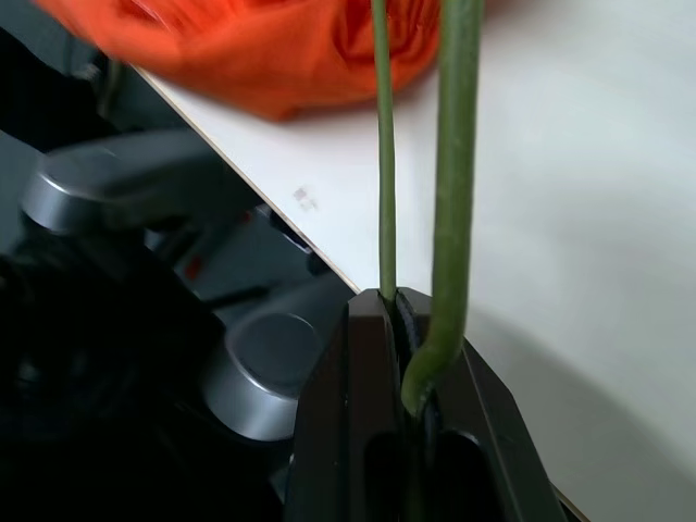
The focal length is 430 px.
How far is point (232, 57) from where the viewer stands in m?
0.142

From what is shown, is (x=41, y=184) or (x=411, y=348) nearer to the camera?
(x=411, y=348)

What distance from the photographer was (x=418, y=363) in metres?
0.063

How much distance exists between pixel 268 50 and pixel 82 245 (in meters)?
0.254

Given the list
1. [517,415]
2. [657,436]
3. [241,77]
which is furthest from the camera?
[241,77]

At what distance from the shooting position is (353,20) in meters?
0.138

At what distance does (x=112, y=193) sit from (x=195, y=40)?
26.4 centimetres

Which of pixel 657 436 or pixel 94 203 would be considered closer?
pixel 657 436

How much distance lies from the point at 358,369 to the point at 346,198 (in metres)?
0.088

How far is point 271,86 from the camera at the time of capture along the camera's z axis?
15.1cm

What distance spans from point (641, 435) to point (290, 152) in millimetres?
134

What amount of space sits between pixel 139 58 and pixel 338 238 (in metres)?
0.102

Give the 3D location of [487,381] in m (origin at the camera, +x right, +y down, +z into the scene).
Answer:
(0.023, 0.019, 0.067)

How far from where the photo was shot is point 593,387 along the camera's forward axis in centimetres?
11.3

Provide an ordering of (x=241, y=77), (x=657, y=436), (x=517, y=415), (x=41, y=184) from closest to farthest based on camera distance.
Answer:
(x=517, y=415) → (x=657, y=436) → (x=241, y=77) → (x=41, y=184)

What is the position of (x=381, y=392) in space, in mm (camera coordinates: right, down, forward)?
(6, 19, 62)

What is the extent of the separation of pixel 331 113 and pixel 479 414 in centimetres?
12.0

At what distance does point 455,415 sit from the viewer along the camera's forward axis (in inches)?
2.38

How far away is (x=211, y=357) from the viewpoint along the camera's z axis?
0.305 m

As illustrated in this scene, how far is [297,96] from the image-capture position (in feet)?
0.495

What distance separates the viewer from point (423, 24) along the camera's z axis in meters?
0.136

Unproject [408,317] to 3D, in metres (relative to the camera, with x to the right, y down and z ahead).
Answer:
(0.012, 0.010, 0.077)

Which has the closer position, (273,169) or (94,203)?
(273,169)
